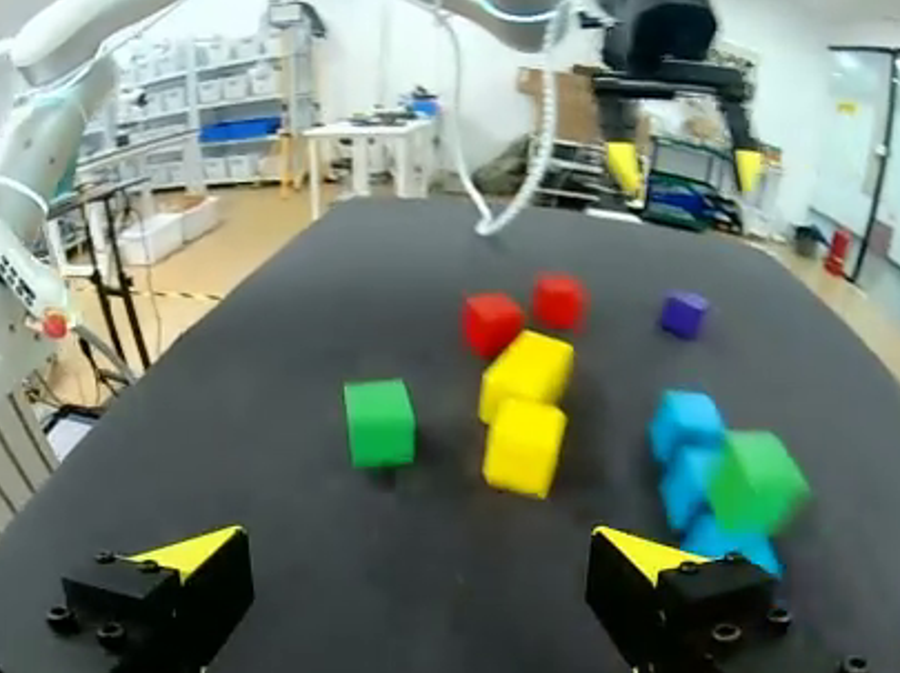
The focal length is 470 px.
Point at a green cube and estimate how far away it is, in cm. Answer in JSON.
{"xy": [381, 407], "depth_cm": 22.0}
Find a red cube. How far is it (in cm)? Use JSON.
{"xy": [494, 318], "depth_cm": 30.4}
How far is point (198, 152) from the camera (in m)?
3.577
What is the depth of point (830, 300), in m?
2.471
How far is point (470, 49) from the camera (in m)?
3.444
